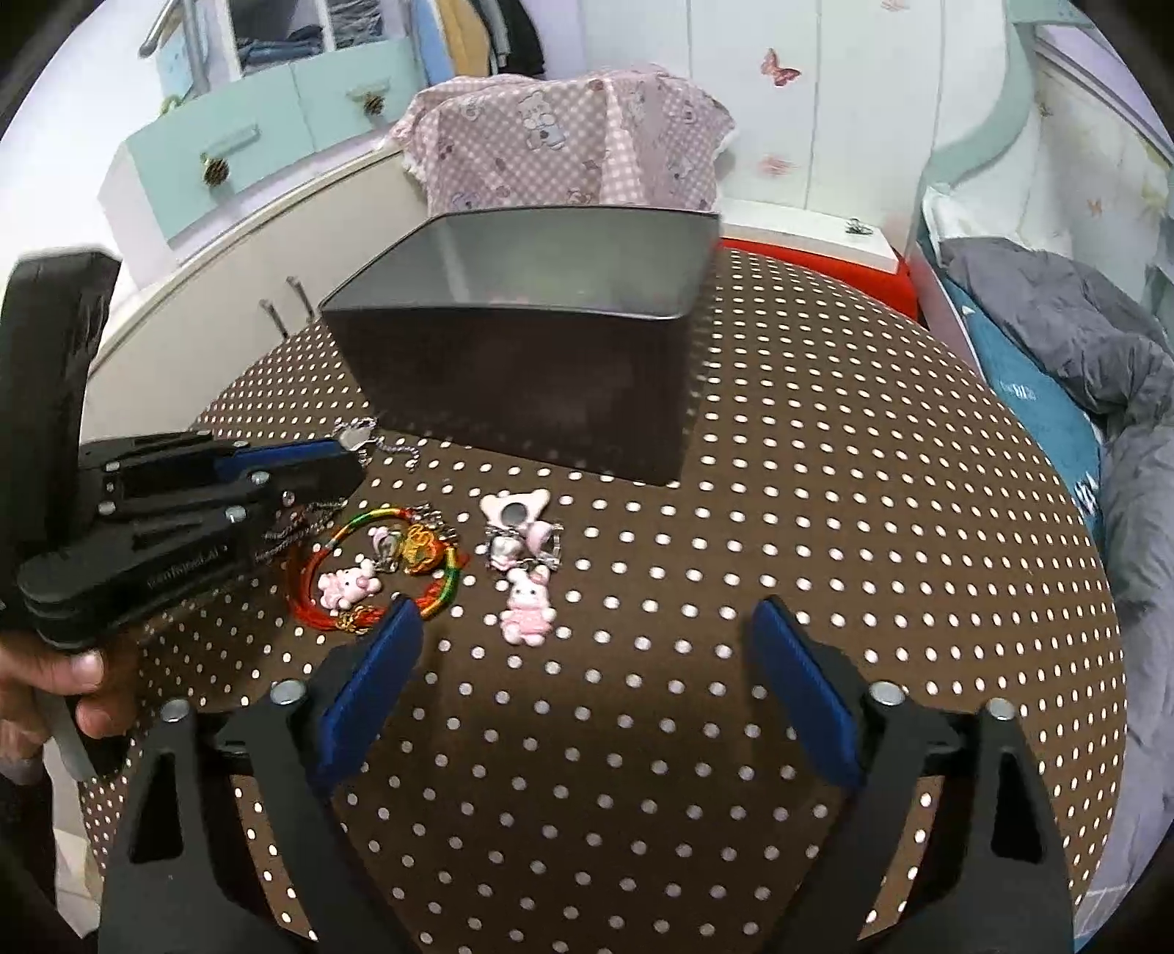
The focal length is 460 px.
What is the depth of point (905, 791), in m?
0.04
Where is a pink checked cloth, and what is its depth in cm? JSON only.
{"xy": [621, 137], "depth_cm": 63.1}
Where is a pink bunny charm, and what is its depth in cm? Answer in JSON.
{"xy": [527, 621], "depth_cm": 12.7}
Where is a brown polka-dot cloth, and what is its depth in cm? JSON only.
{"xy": [609, 787], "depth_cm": 9.9}
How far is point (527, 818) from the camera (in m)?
0.10
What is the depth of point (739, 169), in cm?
115.0
